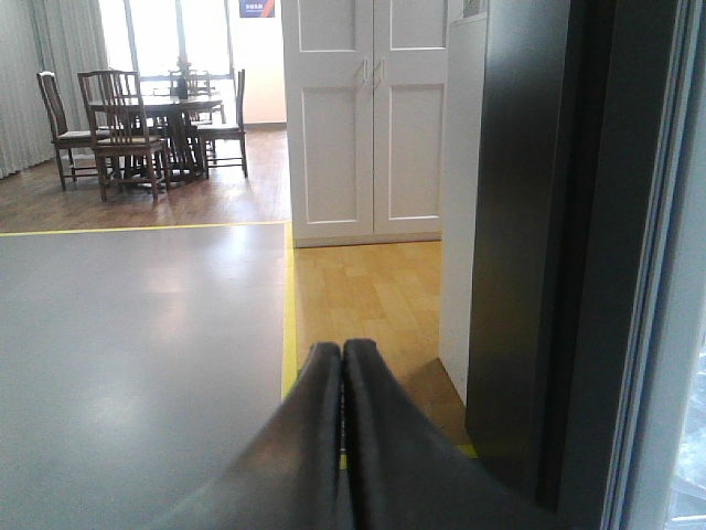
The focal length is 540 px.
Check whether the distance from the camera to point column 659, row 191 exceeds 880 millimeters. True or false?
false
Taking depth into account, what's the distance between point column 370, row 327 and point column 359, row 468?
It comes to 2263 millimeters.
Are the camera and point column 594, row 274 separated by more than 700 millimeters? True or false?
false
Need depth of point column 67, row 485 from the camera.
It's about 1341 millimeters away.
